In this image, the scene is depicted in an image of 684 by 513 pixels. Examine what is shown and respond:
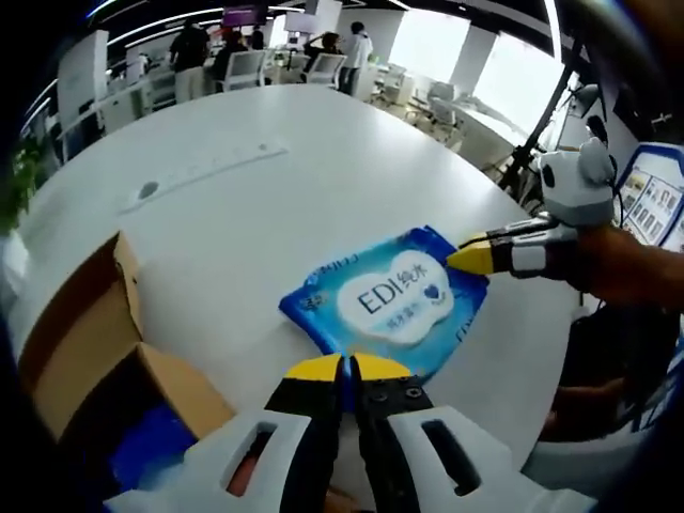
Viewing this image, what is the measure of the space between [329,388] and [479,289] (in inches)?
7.39

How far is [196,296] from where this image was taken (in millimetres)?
177

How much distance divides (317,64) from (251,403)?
3173 millimetres

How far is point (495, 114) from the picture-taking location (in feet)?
9.622

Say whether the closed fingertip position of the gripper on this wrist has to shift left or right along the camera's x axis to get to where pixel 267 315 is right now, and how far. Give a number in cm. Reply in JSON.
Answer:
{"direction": "left", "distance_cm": 7.0}

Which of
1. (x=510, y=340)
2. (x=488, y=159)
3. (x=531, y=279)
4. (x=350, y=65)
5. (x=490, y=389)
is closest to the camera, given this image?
(x=490, y=389)

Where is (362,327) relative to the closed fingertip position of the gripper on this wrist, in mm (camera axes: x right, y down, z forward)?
(12, 1, 31)

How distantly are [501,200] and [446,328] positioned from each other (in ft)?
1.438

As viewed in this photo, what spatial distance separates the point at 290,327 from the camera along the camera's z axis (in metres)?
0.184

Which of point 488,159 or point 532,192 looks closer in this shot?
point 532,192

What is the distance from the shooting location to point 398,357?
0.146 meters

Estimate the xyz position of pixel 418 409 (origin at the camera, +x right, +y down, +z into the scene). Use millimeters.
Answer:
(22, 50, 59)

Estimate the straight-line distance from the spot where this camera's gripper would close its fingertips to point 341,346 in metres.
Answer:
0.023

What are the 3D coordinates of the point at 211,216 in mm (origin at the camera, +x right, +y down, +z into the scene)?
(-169, -48, 236)

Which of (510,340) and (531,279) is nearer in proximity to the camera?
(510,340)

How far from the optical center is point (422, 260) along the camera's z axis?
21.4 centimetres

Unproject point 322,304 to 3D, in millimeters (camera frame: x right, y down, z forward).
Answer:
(-20, 36, 164)

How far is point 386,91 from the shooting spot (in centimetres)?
341.0

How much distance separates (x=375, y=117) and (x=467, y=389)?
2.234 feet

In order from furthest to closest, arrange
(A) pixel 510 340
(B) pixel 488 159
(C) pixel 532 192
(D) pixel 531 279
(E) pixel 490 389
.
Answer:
1. (B) pixel 488 159
2. (C) pixel 532 192
3. (D) pixel 531 279
4. (A) pixel 510 340
5. (E) pixel 490 389

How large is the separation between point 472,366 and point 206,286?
0.279 meters

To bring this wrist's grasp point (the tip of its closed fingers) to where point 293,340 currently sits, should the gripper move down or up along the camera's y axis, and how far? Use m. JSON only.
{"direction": "down", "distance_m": 0.021}

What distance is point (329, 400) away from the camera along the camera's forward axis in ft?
0.219

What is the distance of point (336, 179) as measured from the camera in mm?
327

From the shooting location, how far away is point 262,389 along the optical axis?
0.146 meters

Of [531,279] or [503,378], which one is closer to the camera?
[503,378]

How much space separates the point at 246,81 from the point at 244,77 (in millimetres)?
67
